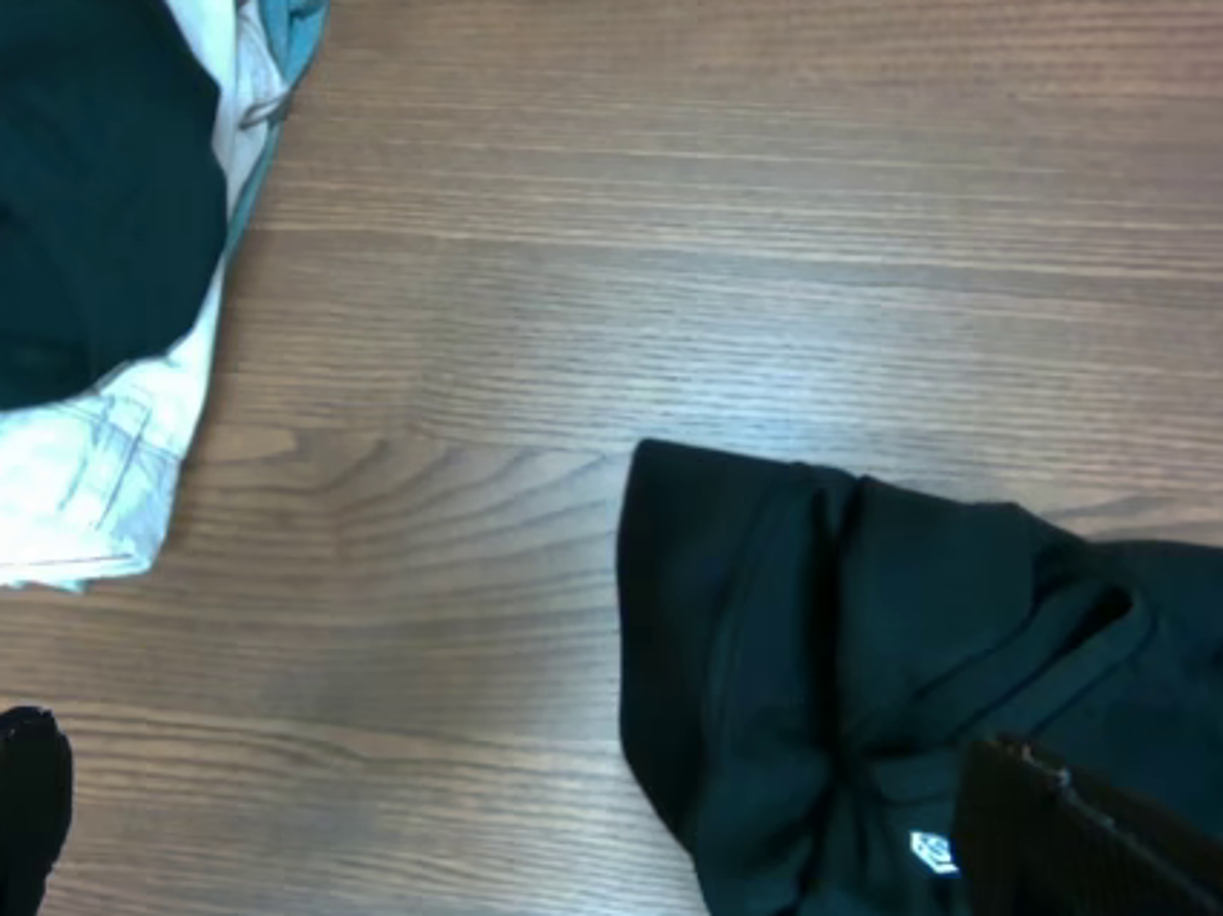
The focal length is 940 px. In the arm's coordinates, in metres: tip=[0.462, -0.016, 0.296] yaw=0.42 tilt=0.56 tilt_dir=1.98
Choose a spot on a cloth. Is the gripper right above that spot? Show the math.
Cloth: at (38, 503)
Going straight down, the gripper lands at: (507, 583)
Gap right in the image ≈ -0.157 m
Gap up in the image ≈ 0.029 m
Image right, in the arm's axes = (cos(yaw), sin(yaw)) = (cos(0.42), sin(0.42)) = (0.913, 0.408)
Image up, in the arm's axes = (-sin(yaw), cos(yaw)) = (-0.408, 0.913)
Move = gap right · image right + gap up · image up = -0.157 · (0.913, 0.408) + 0.029 · (-0.408, 0.913) = (-0.155, -0.038) m
Target = tip + move = (0.462, -0.016) + (-0.155, -0.038) = (0.307, -0.054) m
Length of the move = √((-0.155)² + (-0.038)²) = 0.160 m
Lined up (within 0.02 m)? 0.160 ≥ 0.02, so no
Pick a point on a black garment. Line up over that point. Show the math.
Black garment: at (868, 621)
Going straight down, the gripper lands at: (507, 583)
Gap right in the image ≈ 0.134 m
Gap up in the image ≈ -0.009 m
Image right, in the arm's axes = (cos(yaw), sin(yaw)) = (cos(0.42), sin(0.42)) = (0.913, 0.408)
Image up, in the arm's axes = (-sin(yaw), cos(yaw)) = (-0.408, 0.913)
Move = gap right · image right + gap up · image up = 0.134 · (0.913, 0.408) + (-0.009) · (-0.408, 0.913) = (0.126, 0.046) m
Target = tip + move = (0.462, -0.016) + (0.126, 0.046) = (0.588, 0.030) m
Length of the move = √(0.126² + 0.046²) = 0.134 m
Already lined up (within 0.02 m)? 0.134 ≥ 0.02, so no
